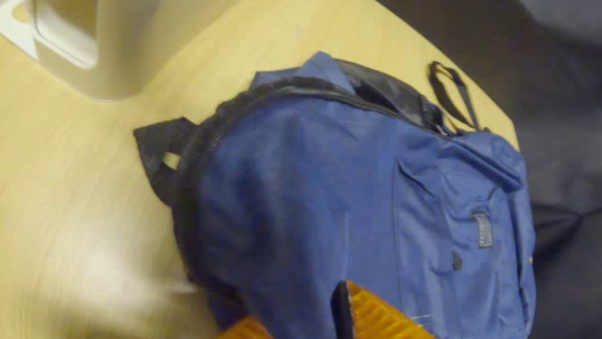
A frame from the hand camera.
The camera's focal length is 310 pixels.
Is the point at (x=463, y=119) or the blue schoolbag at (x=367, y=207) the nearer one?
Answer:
The blue schoolbag at (x=367, y=207)
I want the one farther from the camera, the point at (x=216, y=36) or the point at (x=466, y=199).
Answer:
The point at (x=466, y=199)
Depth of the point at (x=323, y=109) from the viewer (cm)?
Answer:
22.5 cm
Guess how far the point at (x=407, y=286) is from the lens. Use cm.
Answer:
21.4 cm
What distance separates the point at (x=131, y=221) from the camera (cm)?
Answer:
15.4 cm
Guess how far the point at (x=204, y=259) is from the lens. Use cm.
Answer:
14.8 cm
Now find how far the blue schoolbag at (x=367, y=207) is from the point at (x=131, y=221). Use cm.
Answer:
16.3 cm
